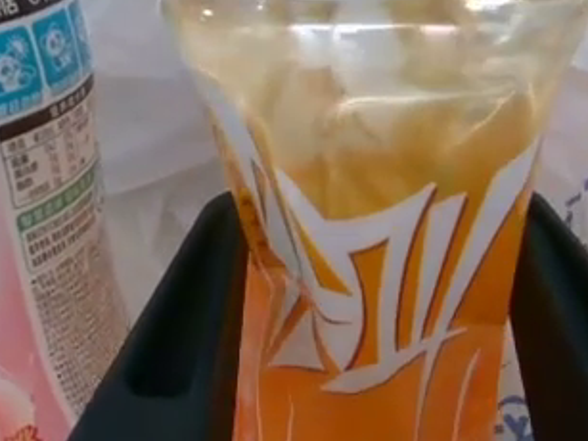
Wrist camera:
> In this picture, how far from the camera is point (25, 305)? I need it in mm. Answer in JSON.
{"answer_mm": 132}
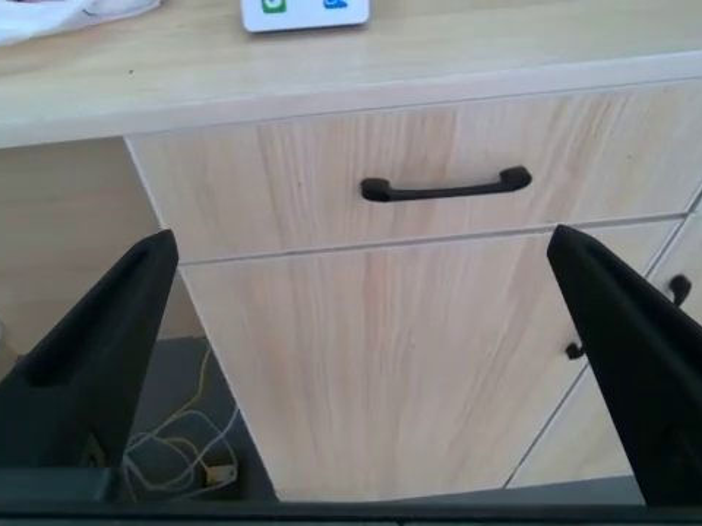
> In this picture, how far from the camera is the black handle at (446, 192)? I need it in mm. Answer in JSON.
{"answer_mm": 383}
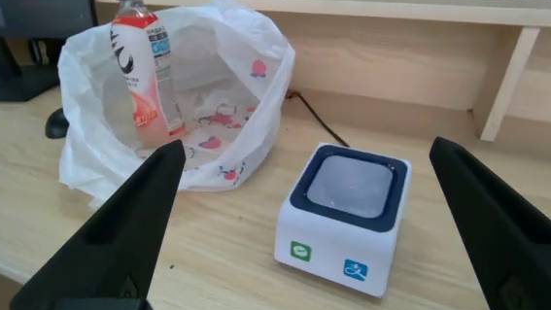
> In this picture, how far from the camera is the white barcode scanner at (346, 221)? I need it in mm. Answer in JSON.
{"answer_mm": 253}
